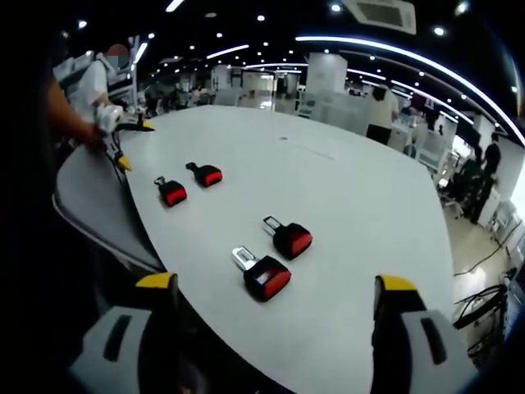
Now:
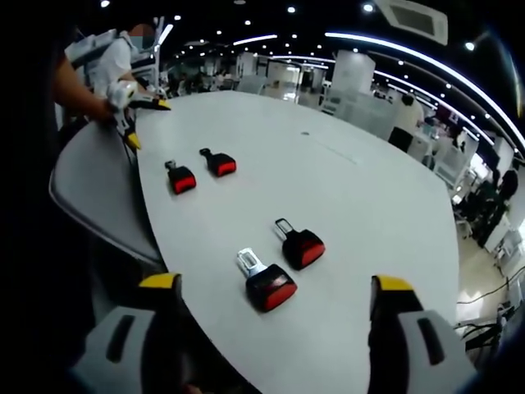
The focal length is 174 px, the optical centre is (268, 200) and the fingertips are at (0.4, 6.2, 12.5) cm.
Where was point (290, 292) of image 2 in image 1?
[286, 280]
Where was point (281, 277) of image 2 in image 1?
[276, 266]
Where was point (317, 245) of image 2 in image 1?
[305, 235]
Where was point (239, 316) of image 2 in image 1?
[241, 307]
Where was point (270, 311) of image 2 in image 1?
[269, 299]
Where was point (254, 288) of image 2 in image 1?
[252, 280]
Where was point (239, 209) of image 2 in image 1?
[229, 213]
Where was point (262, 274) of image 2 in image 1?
[257, 266]
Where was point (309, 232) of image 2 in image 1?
[296, 225]
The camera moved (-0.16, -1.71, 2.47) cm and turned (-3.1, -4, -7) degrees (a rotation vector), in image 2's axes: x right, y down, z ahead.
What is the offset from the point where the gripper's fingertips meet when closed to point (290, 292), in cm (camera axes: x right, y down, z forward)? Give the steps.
Same point in image 1: (286, 280)
Lens distortion: too large to triangulate
Estimated depth ≈ 18.5 cm
Right of the camera ≈ 2.6 cm
Down from the camera ≈ 11.0 cm
Offset = (right, down, depth) - fingertips = (2.6, 11.0, 18.5) - (0.4, 6.2, 12.5) = (2.2, 4.8, 6.0) cm
Between the fingers? no
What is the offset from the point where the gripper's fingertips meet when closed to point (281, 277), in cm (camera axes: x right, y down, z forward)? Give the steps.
Same point in image 1: (276, 266)
Lens distortion: too large to triangulate
Estimated depth ≈ 18.8 cm
Right of the camera ≈ 1.5 cm
Down from the camera ≈ 8.9 cm
Offset = (right, down, depth) - fingertips = (1.5, 8.9, 18.8) - (0.4, 6.2, 12.5) = (1.1, 2.7, 6.3) cm
Between the fingers? no
